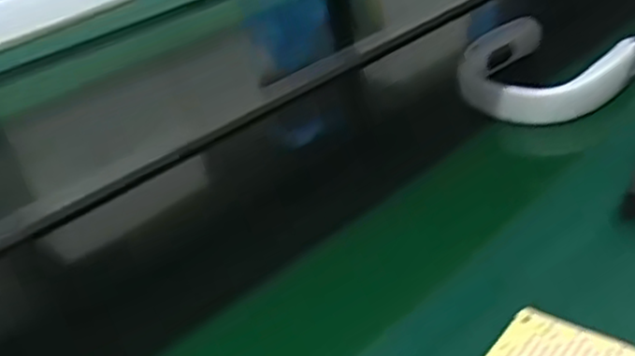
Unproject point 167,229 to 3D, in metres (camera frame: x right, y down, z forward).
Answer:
(-0.378, 0.137, 1.933)

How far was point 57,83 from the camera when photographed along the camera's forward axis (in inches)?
66.80

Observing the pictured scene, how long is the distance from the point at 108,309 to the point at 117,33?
0.705 metres

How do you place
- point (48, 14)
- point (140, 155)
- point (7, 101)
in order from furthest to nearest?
point (140, 155)
point (7, 101)
point (48, 14)

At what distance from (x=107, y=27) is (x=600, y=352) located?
54.93 inches

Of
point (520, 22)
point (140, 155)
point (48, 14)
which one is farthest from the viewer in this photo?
point (140, 155)

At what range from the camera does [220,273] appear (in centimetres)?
196.1

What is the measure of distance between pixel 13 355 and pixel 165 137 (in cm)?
62.2

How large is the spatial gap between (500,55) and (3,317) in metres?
1.339

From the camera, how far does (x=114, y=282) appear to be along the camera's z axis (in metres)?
1.928

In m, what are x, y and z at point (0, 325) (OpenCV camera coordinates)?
(-0.717, 0.344, 1.757)

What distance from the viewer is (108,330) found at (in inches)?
75.79

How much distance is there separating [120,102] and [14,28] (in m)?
0.420

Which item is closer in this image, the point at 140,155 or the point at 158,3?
the point at 158,3

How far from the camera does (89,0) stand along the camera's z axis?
139.7cm

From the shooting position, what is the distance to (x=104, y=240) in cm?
190.3

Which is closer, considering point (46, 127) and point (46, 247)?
point (46, 127)

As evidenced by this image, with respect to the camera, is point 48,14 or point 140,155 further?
point 140,155

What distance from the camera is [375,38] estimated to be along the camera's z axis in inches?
63.83

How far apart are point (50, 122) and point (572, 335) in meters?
1.457

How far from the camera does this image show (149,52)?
174.0 centimetres

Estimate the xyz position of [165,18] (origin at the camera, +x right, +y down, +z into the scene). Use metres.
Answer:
(-0.324, -0.348, 1.696)

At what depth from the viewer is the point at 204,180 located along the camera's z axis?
1930 mm
